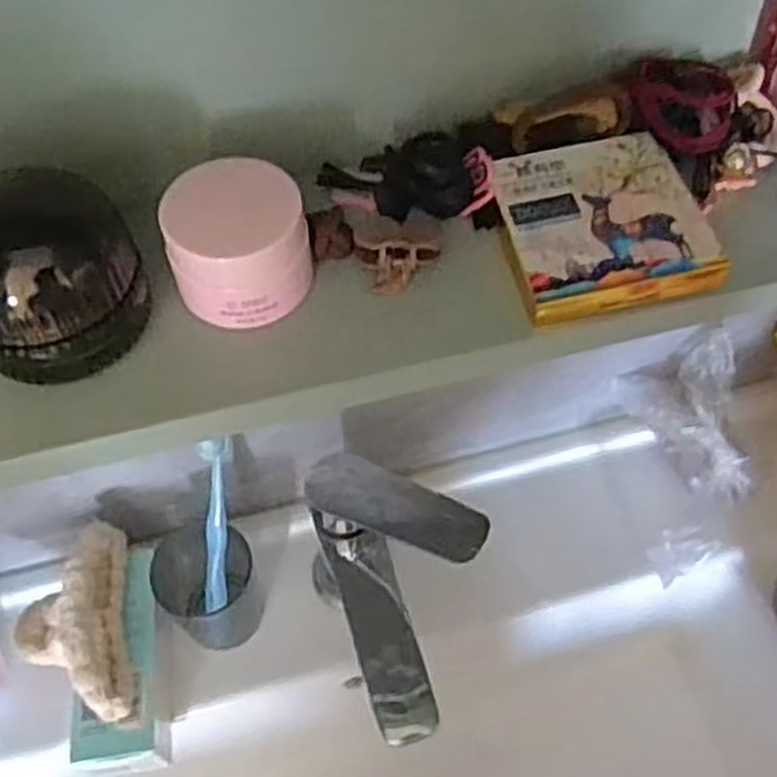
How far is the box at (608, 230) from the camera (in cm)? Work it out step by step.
Endpoints: (510, 258), (708, 216)
Real span ≈ 8.0 cm
Span in the image = √((708 − 510)² + (258 − 216)²) = 202 px
Focal length ≈ 870 px
Depth = focal length × real span ÷ span in the image = 870 × 8.0 ÷ 202 = 34.5 cm
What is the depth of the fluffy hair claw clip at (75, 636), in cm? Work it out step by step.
Endpoints: (95, 522), (109, 725)
Real span ≈ 12.3 cm
Span in the image = √((109 − 95)² + (725 − 522)²) = 203 px
Depth = focal length × real span ÷ span in the image = 870 × 12.3 ÷ 203 = 52.7 cm
